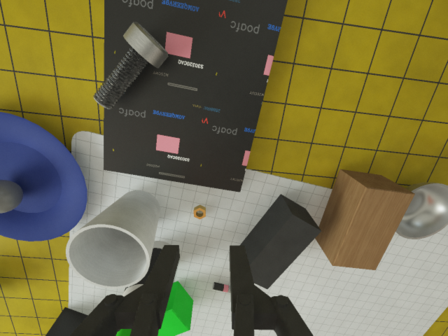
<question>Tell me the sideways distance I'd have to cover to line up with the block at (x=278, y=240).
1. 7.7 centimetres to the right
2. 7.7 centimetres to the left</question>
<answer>1.</answer>
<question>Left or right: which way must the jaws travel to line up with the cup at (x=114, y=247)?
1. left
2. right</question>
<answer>1.</answer>
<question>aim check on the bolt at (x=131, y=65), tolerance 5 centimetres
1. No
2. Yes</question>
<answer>1.</answer>
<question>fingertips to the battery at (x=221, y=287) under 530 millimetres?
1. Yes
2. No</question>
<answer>1.</answer>
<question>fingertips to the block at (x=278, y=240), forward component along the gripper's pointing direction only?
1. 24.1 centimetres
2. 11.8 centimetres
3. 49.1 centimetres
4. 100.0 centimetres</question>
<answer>2.</answer>
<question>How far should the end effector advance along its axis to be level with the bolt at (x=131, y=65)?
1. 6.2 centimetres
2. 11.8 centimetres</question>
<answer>2.</answer>
